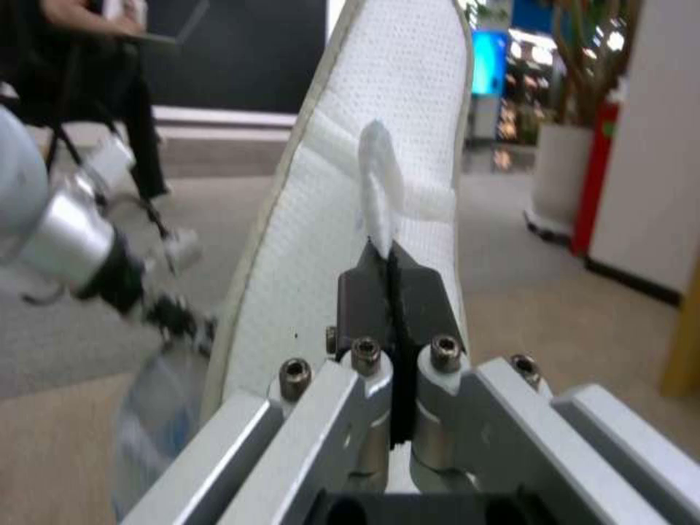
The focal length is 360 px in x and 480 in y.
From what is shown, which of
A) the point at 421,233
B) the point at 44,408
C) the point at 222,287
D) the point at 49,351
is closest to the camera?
the point at 421,233

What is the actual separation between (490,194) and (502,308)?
2.112 m

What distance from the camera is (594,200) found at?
1.750 m

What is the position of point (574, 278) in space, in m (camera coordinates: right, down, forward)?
(0.986, 0.056, 1.560)

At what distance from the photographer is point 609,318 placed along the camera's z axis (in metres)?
1.250

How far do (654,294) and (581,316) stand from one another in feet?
1.457

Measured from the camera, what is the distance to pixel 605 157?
1.702 meters

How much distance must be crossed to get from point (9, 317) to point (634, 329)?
2.014 m

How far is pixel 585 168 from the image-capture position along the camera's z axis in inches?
73.03

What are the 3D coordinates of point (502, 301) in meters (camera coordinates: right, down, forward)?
(0.567, 0.114, 1.332)

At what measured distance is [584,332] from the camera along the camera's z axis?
3.802 ft

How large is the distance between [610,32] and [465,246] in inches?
43.80

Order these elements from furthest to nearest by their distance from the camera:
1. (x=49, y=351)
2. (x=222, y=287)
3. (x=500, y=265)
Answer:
(x=500, y=265) > (x=222, y=287) > (x=49, y=351)

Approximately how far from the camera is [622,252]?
59.88 inches

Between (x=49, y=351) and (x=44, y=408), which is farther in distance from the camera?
(x=49, y=351)

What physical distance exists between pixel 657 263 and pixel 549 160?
2.351 ft

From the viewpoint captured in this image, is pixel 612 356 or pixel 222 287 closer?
pixel 612 356

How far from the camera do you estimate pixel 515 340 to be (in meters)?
1.093

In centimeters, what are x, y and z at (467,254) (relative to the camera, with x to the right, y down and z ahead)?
(57.8, -2.7, 177.4)

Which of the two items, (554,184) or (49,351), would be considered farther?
(554,184)

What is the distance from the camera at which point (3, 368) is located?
868 mm

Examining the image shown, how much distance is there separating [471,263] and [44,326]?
62.93 inches

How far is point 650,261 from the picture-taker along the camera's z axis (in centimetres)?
143.4
